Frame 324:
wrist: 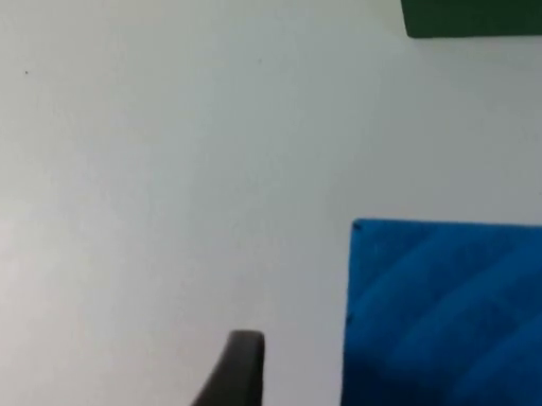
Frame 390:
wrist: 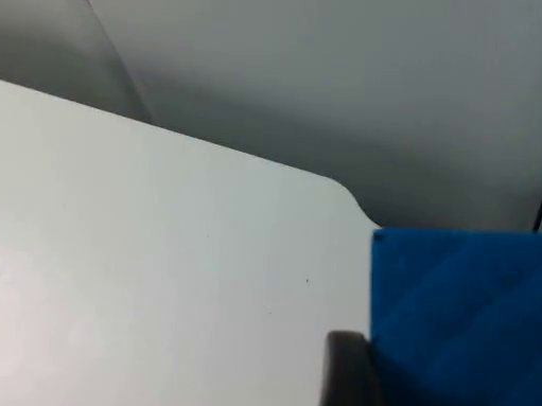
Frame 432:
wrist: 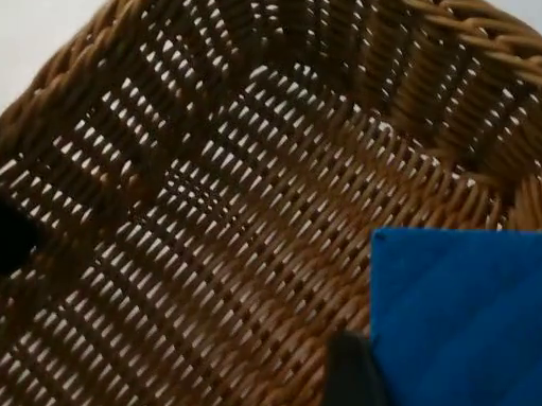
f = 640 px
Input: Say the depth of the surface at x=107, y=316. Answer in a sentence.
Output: From the lens, the surface at x=107, y=316 is about 13.0 inches away.
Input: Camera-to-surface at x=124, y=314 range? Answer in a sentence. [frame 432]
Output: The surface at x=124, y=314 lies at roughly 13.0 inches from the camera.
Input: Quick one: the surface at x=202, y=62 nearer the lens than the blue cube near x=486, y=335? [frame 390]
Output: No
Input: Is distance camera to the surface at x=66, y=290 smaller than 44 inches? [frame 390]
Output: Yes
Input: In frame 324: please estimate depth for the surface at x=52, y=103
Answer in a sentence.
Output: The picture puts the surface at x=52, y=103 at a depth of 9.0 inches.
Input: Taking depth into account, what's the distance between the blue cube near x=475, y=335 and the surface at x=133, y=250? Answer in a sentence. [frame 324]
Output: The estimated distance from the surface at x=133, y=250 to the blue cube near x=475, y=335 is 4.6 inches.
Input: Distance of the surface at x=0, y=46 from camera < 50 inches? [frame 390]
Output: Yes
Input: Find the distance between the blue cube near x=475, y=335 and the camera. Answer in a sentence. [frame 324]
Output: Looking through the camera, the blue cube near x=475, y=335 is about 4.8 inches away.
